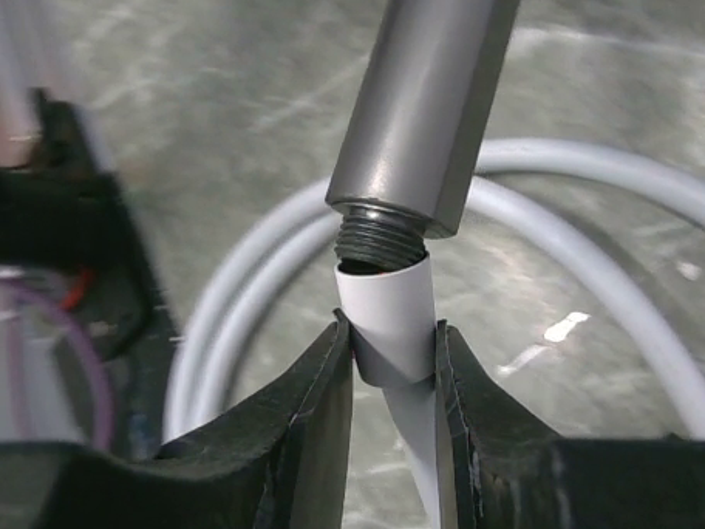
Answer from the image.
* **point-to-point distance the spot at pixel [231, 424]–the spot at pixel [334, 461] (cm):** 2.6
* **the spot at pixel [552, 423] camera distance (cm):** 24.1
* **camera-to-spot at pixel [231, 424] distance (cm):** 8.7
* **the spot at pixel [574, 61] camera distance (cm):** 24.6
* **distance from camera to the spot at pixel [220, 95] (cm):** 38.2
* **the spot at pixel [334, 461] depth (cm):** 10.6
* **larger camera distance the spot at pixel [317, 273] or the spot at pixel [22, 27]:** spot at pixel [22, 27]
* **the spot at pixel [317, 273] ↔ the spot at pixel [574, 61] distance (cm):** 16.2
